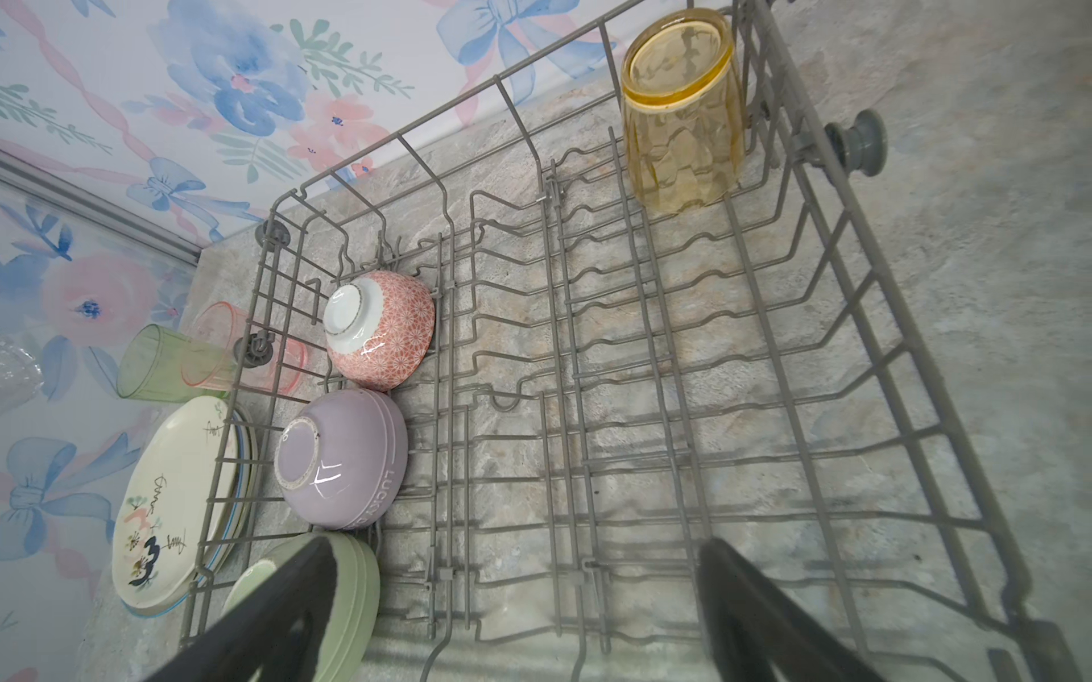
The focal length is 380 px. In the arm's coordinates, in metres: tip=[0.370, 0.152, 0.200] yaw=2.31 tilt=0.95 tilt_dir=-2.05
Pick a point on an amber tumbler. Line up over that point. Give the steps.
Amber tumbler: at (680, 74)
Where the gripper would land: (637, 530)
Error right in the picture ≈ 0.071 m
Error up in the picture ≈ 0.226 m
Picture right, in the arm's axes = (cos(yaw), sin(yaw)) = (cos(2.31), sin(2.31)) = (-0.674, 0.739)
Picture up, in the arm's axes = (-sin(yaw), cos(yaw)) = (-0.739, -0.674)
Move = error right × picture right + error up × picture up = 0.071 × (-0.674, 0.739) + 0.226 × (-0.739, -0.674) = (-0.215, -0.100) m
Goal = tip + move = (0.370, 0.152) + (-0.215, -0.100) = (0.155, 0.052) m
Length of the move = √((-0.215)² + (-0.100)²) = 0.237 m
Lined up before the move (within 0.02 m)? 0.237 ≥ 0.02, so no
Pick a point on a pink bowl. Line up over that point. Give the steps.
Pink bowl: at (381, 311)
Where the gripper would land: (637, 530)
Error right in the picture ≈ -0.188 m
Error up in the picture ≈ 0.165 m
Picture right, in the arm's axes = (cos(yaw), sin(yaw)) = (cos(2.31), sin(2.31)) = (-0.674, 0.739)
Picture up, in the arm's axes = (-sin(yaw), cos(yaw)) = (-0.739, -0.674)
Move = error right × picture right + error up × picture up = -0.188 × (-0.674, 0.739) + 0.165 × (-0.739, -0.674) = (0.005, -0.250) m
Goal = tip + move = (0.370, 0.152) + (0.005, -0.250) = (0.375, -0.098) m
Length of the move = √(0.005² + (-0.250)²) = 0.250 m
Lined up before the move (within 0.02 m)? 0.250 ≥ 0.02, so no
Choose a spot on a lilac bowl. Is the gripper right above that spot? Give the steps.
Lilac bowl: at (339, 462)
Where the gripper would land: (637, 530)
Error right in the picture ≈ -0.204 m
Error up in the picture ≈ 0.045 m
Picture right, in the arm's axes = (cos(yaw), sin(yaw)) = (cos(2.31), sin(2.31)) = (-0.674, 0.739)
Picture up, in the arm's axes = (-sin(yaw), cos(yaw)) = (-0.739, -0.674)
Move = error right × picture right + error up × picture up = -0.204 × (-0.674, 0.739) + 0.045 × (-0.739, -0.674) = (0.104, -0.181) m
Goal = tip + move = (0.370, 0.152) + (0.104, -0.181) = (0.474, -0.029) m
Length of the move = √(0.104² + (-0.181)²) = 0.209 m
Lined up (within 0.02 m)? 0.209 ≥ 0.02, so no
